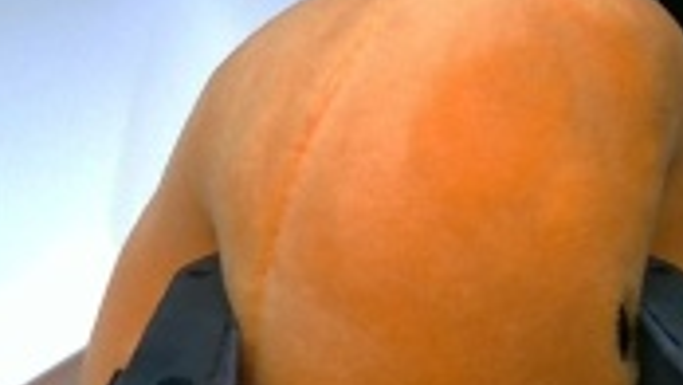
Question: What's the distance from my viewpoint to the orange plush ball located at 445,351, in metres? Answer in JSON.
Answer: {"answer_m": 0.074}

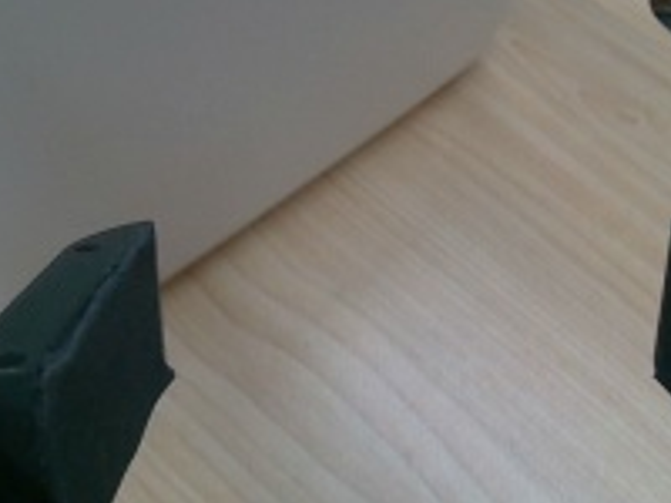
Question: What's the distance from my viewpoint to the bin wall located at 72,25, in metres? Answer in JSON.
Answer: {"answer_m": 0.119}

